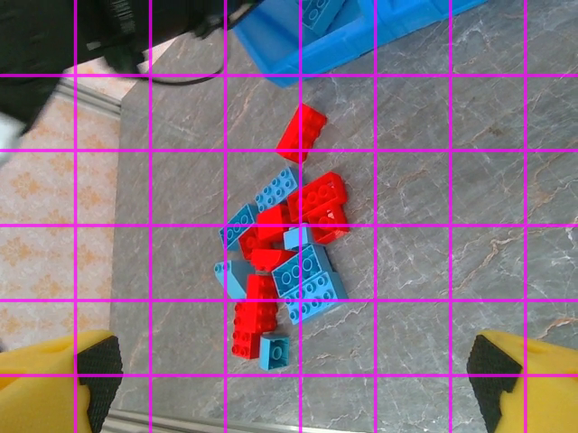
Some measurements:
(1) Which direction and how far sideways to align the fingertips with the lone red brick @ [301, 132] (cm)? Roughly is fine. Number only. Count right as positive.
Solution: +1
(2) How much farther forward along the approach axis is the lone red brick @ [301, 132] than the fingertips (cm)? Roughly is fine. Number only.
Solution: 33
